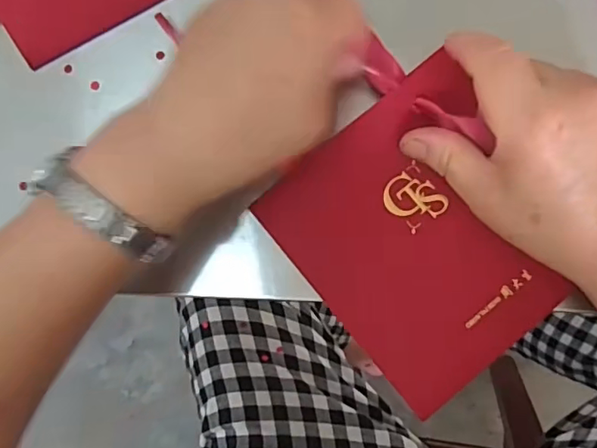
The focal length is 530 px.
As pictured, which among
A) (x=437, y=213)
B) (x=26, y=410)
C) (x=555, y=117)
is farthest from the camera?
(x=437, y=213)

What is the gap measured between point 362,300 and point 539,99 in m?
0.12

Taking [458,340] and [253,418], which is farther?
[253,418]

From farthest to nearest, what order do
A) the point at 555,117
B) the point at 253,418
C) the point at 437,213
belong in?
the point at 253,418
the point at 437,213
the point at 555,117

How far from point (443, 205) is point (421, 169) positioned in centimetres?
2.2

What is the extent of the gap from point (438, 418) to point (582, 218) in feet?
2.94

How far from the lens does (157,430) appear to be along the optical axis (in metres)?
1.08

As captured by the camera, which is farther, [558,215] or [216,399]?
[216,399]

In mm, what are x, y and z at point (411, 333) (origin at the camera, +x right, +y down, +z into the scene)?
(57, 55, 266)

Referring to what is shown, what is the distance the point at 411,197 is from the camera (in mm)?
278

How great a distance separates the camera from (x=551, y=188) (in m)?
0.22

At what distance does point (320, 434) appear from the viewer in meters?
0.46

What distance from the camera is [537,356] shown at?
2.118 ft

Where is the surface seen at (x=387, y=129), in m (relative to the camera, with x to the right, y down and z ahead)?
(0.046, -0.049, 0.272)

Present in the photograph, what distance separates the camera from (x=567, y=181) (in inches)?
8.53

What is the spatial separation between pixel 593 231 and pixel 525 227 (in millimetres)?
28

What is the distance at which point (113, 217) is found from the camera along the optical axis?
0.21m

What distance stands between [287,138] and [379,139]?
0.06 meters

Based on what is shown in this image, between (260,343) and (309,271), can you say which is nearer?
(309,271)

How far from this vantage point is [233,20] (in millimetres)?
218

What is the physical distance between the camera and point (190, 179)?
21.6 centimetres

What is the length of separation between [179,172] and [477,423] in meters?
0.95

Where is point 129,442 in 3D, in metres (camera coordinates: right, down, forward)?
(-0.328, 0.426, 1.060)
